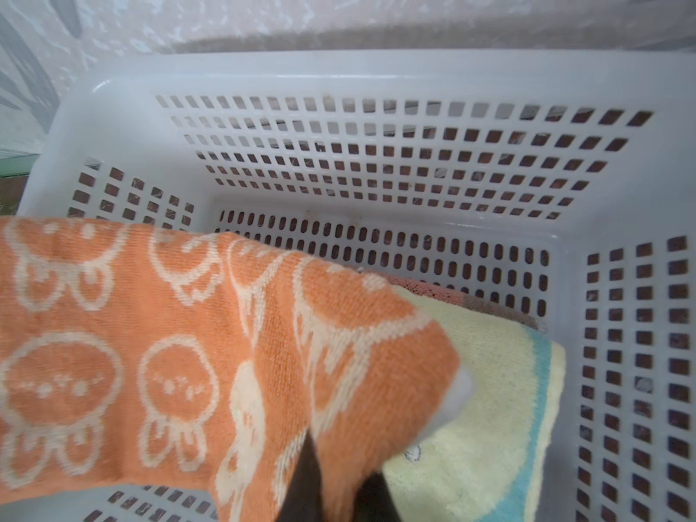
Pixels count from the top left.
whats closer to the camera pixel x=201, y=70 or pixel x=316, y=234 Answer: pixel x=201, y=70
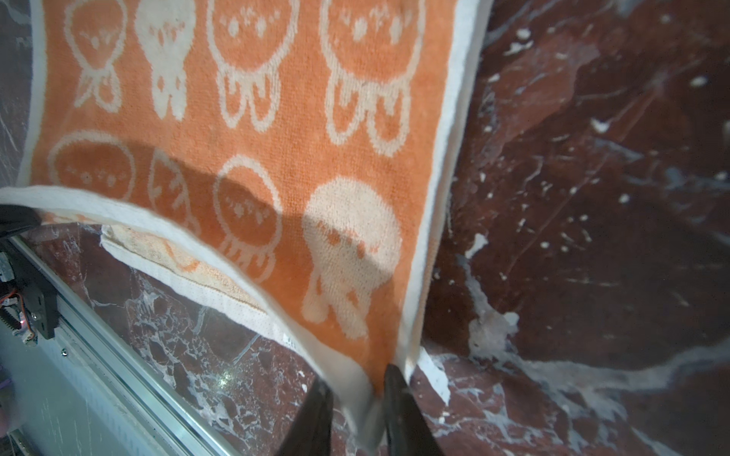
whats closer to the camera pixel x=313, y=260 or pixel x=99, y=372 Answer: pixel x=313, y=260
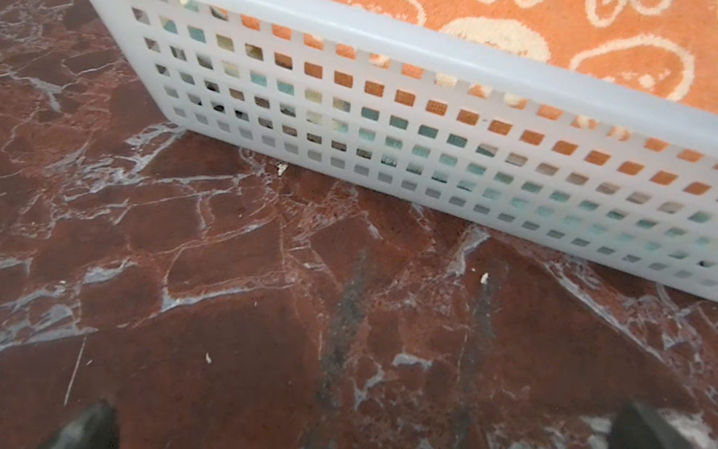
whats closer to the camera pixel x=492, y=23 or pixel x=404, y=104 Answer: pixel x=404, y=104
